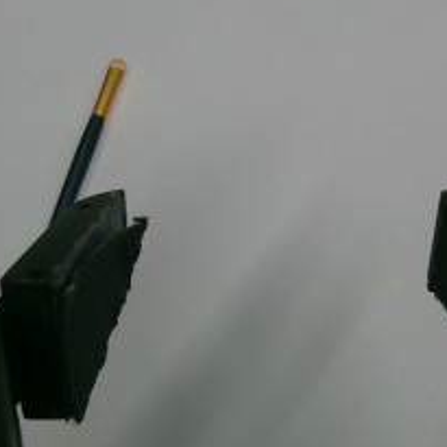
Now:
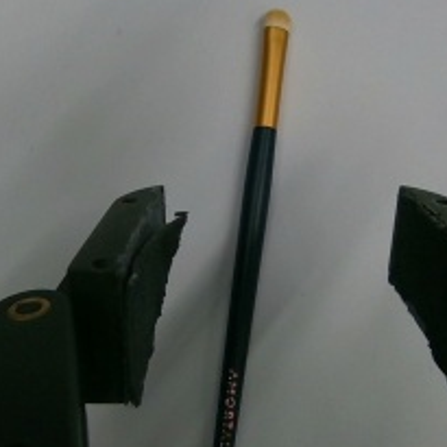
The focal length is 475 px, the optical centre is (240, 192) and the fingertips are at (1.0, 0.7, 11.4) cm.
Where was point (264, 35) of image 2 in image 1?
[107, 71]
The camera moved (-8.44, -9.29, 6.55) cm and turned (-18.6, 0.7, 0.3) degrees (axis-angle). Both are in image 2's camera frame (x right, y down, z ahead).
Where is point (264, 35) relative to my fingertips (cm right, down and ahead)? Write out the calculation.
Same point in image 1: (107, 71)
Lens distortion: small
With the camera's turn undone = (107, 71) rotated by (18.6, -0.7, -0.3) degrees = (78, -115)
Disparity in x = 78 - 264 = -186 px
Pixels from centre = 78 - 240 = -162 px
Depth = (focal length * move right - pixels from centre * move ahead) / disparity = (475 * (-8.44) - (-162) * 6.55) / (-186) = (-4009 - (-1061.1)) / (-186) = -2947.9 / (-186) = 15.8 cm
Right of the camera = (x - centre x) * depth / focal length = (264 - 240) * 15.8 / 475 = 0.8 cm
Down from the camera = (y - centre y) * depth / focal length = (35 - 192) * 15.8 / 475 = -5.2 cm
From the fingertips = (right, down, depth) - fingertips = (0.8, -5.2, 15.8) - (1.0, 0.7, 11.4) = (-0.2, -5.9, 4.4) cm
Between the fingers? no
